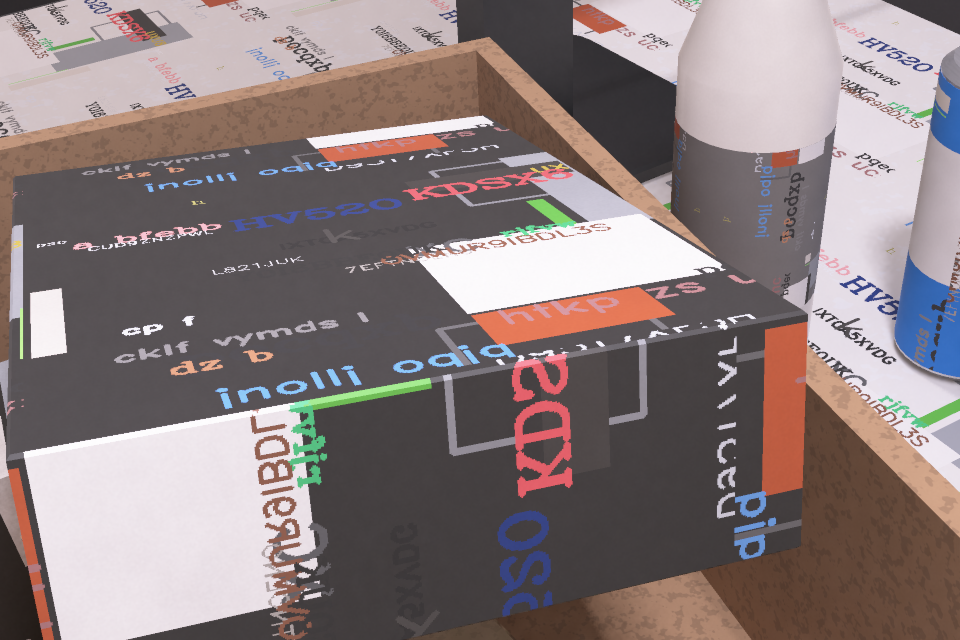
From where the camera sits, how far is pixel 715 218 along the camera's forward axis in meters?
0.505

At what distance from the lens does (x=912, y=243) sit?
545 millimetres

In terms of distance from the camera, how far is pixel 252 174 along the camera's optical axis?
1.345 feet

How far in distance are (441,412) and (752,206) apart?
0.878 ft

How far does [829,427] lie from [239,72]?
558 mm

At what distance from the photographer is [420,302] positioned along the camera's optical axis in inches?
11.64

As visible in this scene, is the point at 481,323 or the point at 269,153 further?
the point at 269,153

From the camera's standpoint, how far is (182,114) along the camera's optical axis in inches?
20.39

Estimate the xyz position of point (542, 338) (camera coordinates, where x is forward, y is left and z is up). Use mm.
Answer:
(272, -13, -4)

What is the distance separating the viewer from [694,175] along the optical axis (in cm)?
50.2

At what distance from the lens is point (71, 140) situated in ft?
1.661

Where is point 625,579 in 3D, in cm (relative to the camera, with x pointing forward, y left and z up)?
(28.6, -3.1, -5.5)

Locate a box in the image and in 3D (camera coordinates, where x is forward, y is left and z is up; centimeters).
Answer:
[379, 391], at (25.4, 1.9, -1.4)

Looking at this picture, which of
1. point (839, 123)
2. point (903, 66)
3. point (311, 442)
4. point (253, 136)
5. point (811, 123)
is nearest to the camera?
point (311, 442)

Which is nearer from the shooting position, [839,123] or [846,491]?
[846,491]

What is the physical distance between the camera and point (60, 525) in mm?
243

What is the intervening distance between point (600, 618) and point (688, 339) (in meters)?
0.208

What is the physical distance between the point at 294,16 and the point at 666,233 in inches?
24.35
